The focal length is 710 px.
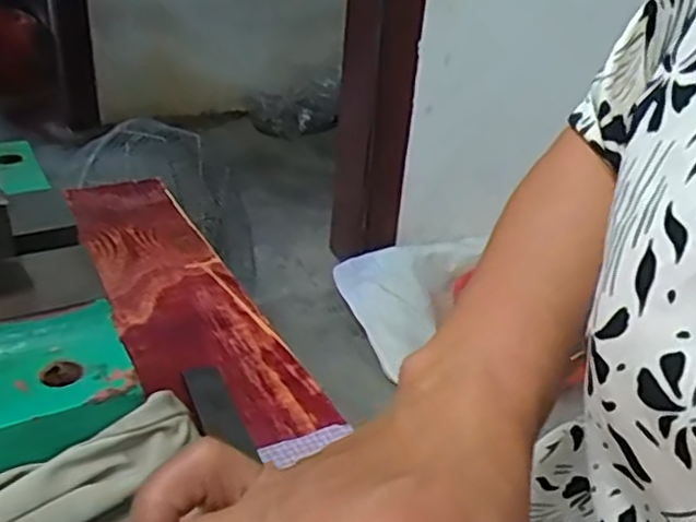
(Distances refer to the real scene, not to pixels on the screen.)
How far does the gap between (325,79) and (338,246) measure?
1.13 meters

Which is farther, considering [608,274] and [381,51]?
[381,51]

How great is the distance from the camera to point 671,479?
16.5cm

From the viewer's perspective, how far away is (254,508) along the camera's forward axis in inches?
7.35

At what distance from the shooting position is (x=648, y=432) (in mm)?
172

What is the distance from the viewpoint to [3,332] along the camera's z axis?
10.52 inches

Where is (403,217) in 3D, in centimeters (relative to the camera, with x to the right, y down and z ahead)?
(13.6, -10.5, 173.3)

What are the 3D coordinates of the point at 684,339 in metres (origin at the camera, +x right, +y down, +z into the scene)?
(0.078, 0.018, 0.164)

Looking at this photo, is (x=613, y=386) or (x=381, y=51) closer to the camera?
(x=613, y=386)

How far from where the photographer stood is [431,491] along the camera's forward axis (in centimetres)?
17.9

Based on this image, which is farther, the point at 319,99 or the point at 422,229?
the point at 319,99

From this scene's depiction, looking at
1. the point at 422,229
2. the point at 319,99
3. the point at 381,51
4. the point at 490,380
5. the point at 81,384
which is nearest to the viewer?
the point at 490,380

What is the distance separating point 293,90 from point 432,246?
1.27 metres

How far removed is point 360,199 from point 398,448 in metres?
1.72

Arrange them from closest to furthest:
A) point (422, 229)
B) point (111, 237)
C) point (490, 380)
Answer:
point (490, 380)
point (111, 237)
point (422, 229)

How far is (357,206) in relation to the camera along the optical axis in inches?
74.94

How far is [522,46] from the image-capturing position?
169.7 centimetres

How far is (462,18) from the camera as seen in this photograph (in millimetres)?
1568

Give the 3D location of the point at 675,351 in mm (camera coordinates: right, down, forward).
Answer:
(76, 21, 165)

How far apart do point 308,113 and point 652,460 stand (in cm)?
249.3

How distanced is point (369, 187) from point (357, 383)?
61.7 centimetres

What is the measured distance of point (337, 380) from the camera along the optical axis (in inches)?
56.69

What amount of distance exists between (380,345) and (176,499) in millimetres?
1392
